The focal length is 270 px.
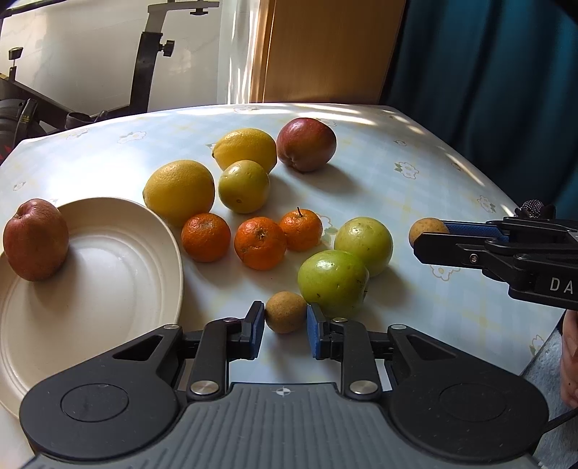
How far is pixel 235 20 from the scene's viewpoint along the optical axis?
1.908 ft

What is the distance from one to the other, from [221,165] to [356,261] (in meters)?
0.17

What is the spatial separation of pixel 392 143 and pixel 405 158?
5.0cm

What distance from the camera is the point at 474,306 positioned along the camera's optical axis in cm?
21.0

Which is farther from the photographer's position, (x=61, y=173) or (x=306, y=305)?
(x=61, y=173)

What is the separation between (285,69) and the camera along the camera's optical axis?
1.541ft

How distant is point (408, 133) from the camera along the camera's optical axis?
46.8 centimetres

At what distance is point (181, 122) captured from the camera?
375mm

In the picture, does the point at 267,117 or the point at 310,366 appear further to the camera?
the point at 267,117

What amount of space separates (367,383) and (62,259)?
9.13 inches

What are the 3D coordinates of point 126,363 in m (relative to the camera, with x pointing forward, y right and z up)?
(0.064, -0.047, -0.035)

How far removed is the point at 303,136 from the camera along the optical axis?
274 millimetres

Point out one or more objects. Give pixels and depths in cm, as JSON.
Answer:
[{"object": "yellow-green fruit", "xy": [244, 185], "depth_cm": 22.5}, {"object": "small brown fruit", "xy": [285, 312], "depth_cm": 15.5}, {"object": "cream plate", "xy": [108, 288], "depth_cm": 17.1}]

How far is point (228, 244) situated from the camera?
0.20 meters

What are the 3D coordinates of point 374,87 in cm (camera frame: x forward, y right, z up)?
(56.3, 22.3, 39.0)

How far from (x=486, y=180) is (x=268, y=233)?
0.47 m

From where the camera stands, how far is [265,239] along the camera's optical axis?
0.630 feet

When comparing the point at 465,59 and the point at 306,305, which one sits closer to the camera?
the point at 306,305
